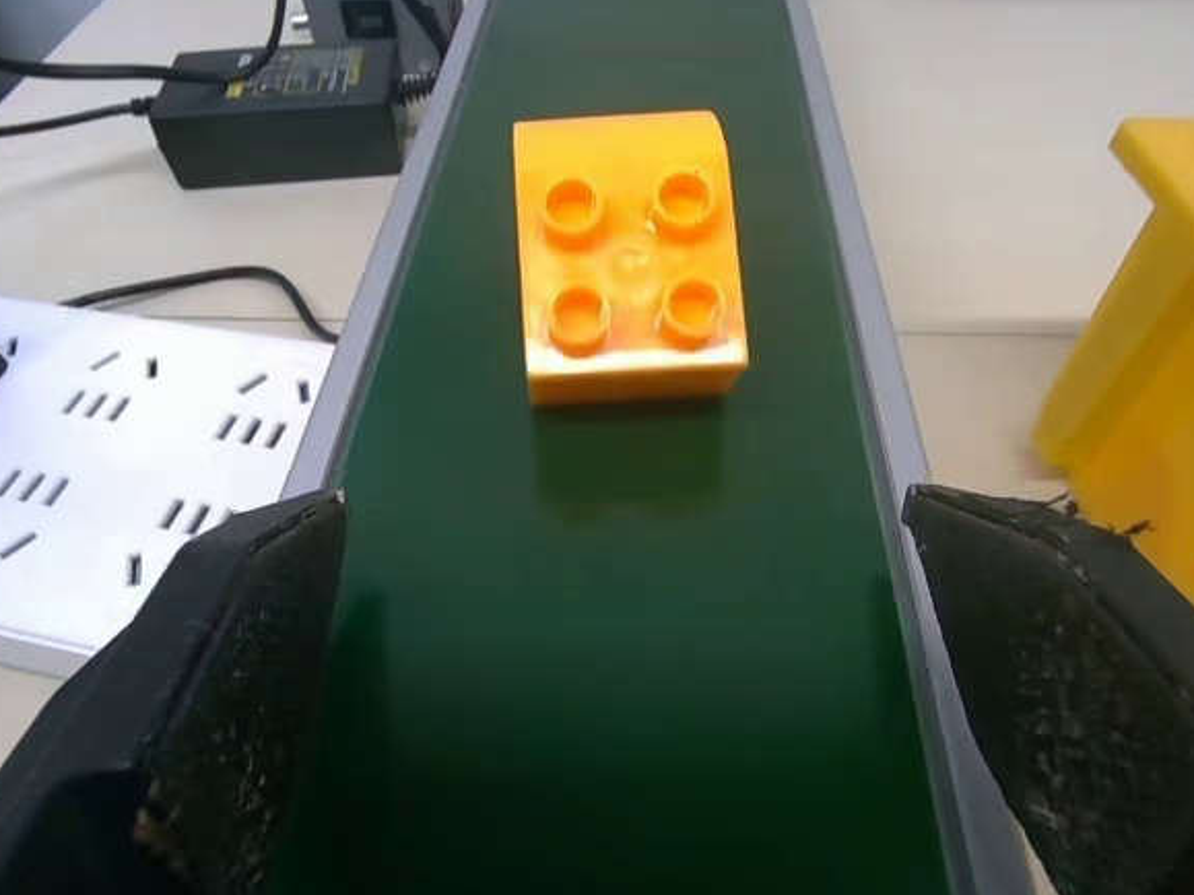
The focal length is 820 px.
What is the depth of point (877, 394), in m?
0.128
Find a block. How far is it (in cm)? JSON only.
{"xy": [629, 256], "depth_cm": 11.6}
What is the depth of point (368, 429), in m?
0.127
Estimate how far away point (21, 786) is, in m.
0.055
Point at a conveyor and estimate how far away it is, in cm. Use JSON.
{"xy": [625, 621], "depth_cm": 10.5}
